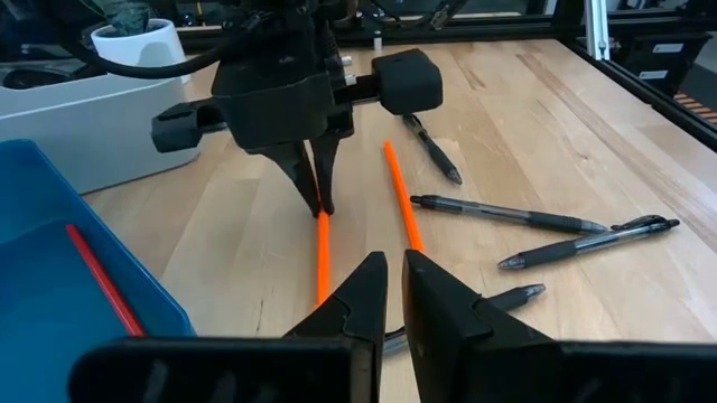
wrist cam: the thin red pencil located at (123,311) above or below the jaws' center line, how far
Measure in m. Answer in a sentence.
The up/down offset of the thin red pencil located at (123,311) from the tool axis, in the tool frame, is 0.078 m down.
Looking at the image, does the blue tray located at (58,318) sit to the right of the end effector? (yes/no)
No
Let me know the depth of the thin red pencil located at (123,311). Measure in m. Answer in a sentence.
From where the picture was taken, the thin red pencil located at (123,311) is about 0.215 m away.
What's the horizontal offset of the black pen located at (648,225) from the tool tip in this view? Measure in m. Answer in a sentence.
The off-center distance of the black pen located at (648,225) from the gripper centerline is 0.191 m to the right.
